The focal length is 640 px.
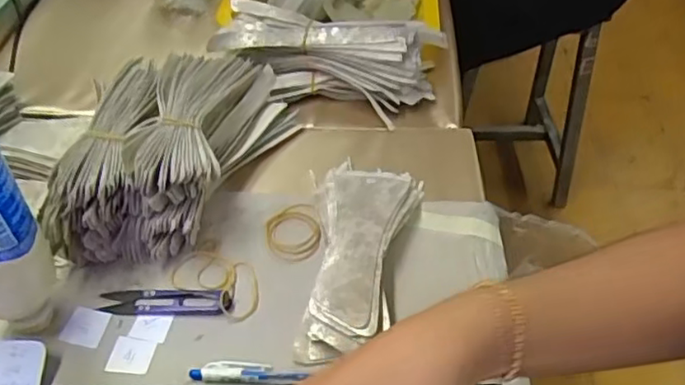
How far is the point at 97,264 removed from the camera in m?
0.51

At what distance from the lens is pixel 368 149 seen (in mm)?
656

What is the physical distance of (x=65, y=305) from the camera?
483mm

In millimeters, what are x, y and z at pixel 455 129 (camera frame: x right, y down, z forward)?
(116, -65, 652)

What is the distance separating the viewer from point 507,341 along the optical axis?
305mm

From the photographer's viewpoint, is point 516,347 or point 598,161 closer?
point 516,347

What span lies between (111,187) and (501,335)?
11.88 inches

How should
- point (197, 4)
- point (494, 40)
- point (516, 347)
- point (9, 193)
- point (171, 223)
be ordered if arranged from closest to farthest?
point (516, 347) → point (9, 193) → point (171, 223) → point (197, 4) → point (494, 40)

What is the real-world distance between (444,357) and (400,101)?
0.42m

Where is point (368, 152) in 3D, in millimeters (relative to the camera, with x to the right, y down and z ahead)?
(26, -41, 659)

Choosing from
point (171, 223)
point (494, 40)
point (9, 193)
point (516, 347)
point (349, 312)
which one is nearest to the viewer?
point (516, 347)

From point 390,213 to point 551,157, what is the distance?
120.6 centimetres

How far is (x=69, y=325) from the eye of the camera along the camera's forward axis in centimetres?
47.5

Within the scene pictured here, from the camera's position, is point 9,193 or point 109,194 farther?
point 109,194

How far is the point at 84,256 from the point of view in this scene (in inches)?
19.66

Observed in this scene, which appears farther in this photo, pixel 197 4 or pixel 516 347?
pixel 197 4

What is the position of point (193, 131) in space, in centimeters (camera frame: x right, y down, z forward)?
(-12.0, -4.9, 51.1)

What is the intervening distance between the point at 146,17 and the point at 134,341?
1.555 feet

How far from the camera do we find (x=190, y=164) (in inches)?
18.90

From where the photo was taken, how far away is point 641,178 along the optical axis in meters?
1.72

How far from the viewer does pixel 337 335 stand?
446 millimetres

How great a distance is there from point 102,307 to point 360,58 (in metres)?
0.35

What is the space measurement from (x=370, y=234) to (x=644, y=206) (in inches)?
52.64
